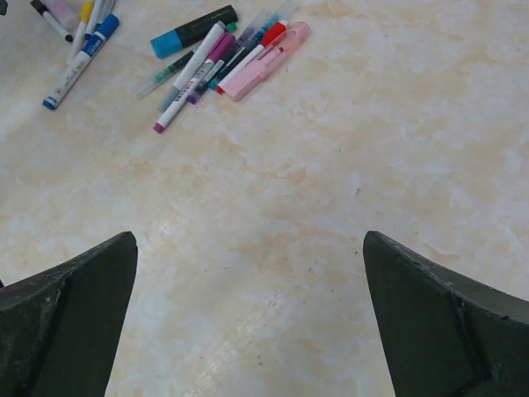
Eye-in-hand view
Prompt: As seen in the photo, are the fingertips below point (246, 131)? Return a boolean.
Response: true

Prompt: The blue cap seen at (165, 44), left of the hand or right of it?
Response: left

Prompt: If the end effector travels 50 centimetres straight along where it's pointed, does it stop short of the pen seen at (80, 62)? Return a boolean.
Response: false

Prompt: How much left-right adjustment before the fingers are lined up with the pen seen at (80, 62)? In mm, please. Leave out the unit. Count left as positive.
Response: 213

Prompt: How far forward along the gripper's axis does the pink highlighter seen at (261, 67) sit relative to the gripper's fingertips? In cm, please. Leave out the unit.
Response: 27.6

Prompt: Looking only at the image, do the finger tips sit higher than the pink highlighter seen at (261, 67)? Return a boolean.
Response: false

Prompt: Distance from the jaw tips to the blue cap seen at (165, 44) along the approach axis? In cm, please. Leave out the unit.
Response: 32.8

